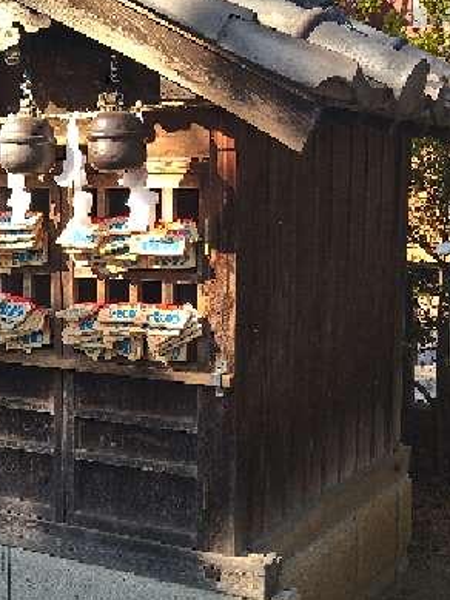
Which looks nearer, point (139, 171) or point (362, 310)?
point (139, 171)

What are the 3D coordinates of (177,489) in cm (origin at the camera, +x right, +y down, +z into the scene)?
(-29, 116, 652)

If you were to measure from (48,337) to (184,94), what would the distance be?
1766 millimetres

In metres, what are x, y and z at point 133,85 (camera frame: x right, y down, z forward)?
(-0.56, -1.30, 6.49)

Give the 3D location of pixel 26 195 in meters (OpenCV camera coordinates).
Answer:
(-1.23, -0.65, 6.59)

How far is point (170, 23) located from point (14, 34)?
1.03 metres

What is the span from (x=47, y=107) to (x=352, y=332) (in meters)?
2.92

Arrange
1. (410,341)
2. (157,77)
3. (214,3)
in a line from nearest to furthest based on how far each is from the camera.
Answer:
1. (214,3)
2. (157,77)
3. (410,341)

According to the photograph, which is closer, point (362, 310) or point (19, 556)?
point (19, 556)

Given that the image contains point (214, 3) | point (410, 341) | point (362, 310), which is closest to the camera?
point (214, 3)

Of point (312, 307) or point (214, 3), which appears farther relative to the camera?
point (312, 307)

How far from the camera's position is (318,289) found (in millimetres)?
7459

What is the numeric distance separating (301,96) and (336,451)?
133 inches

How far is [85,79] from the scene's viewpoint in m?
6.64

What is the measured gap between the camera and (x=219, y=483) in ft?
20.9

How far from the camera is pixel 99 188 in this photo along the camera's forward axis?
259 inches

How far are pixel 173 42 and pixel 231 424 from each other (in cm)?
222

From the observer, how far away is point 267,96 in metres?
5.54

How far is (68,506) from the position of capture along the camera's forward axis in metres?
6.83

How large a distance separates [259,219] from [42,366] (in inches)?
66.8

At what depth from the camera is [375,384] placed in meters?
8.73

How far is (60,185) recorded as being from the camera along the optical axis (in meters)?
6.43

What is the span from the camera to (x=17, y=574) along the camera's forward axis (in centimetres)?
680
